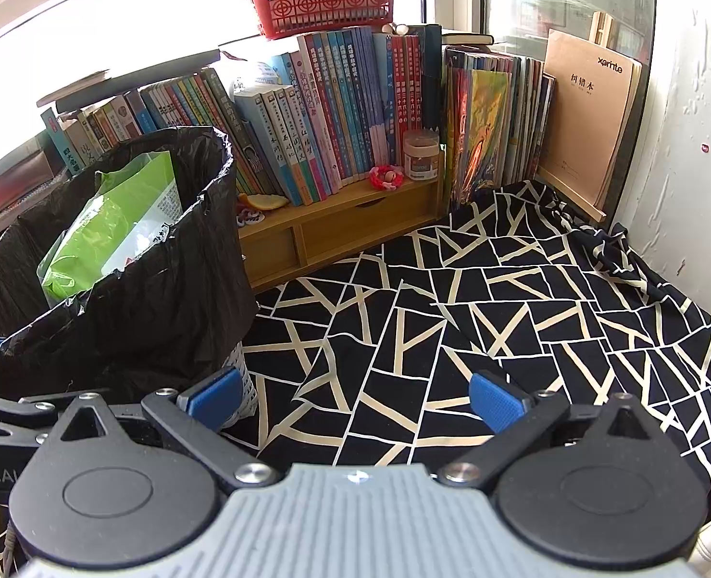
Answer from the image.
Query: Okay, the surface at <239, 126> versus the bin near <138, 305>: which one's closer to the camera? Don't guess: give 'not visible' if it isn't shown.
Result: bin near <138, 305>
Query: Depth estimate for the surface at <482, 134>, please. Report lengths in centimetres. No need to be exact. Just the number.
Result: 49
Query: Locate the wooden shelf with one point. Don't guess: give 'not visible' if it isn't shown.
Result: <343, 228>
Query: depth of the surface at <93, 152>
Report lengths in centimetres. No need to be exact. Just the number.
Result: 33
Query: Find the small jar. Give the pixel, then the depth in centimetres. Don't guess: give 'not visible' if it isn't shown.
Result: <421, 155>, 48cm
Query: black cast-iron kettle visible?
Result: No
